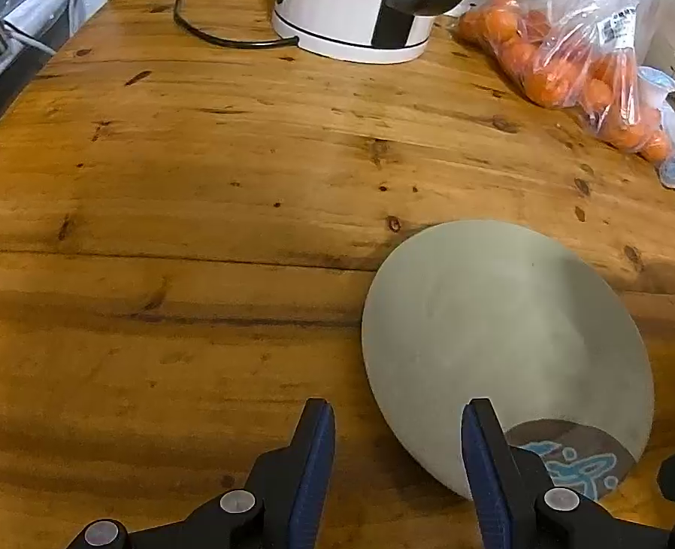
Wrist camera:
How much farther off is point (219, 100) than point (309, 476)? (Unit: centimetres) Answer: 20.0 cm, approximately.
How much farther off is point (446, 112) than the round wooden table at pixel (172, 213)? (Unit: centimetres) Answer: 10.0 cm, approximately.
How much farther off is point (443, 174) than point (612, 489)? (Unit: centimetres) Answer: 12.7 cm, approximately.
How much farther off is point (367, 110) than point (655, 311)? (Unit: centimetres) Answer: 6.2 cm, approximately.
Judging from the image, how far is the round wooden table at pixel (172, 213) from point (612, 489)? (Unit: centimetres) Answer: It comes to 24.3 cm.
